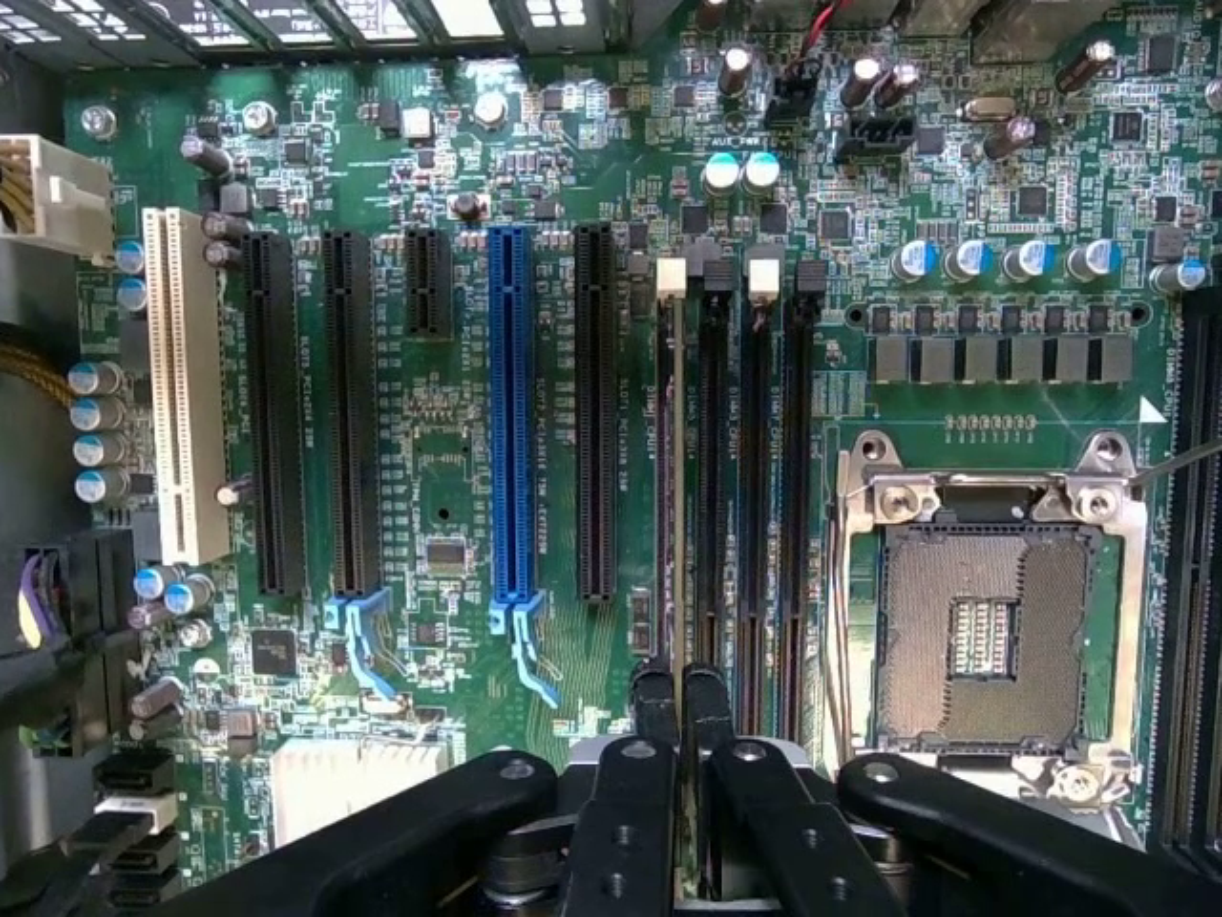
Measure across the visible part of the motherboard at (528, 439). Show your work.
Real span ≈ 27.1 cm
Endpoints: (82, 458), (1177, 412)
Span in pixels = √((1177 - 82)² + (458 - 412)²) = 1096 px
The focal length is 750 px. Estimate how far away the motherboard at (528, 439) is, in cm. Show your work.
Depth = focal length · real span / span in pixels = 750 · 27.1 / 1096 = 18.5 cm
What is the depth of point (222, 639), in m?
0.200
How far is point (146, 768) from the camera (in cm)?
19.8
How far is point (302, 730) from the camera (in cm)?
20.2
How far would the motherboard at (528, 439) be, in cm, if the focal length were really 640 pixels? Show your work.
Depth = focal length · real span / span in pixels = 640 · 27.1 / 1096 = 15.8 cm
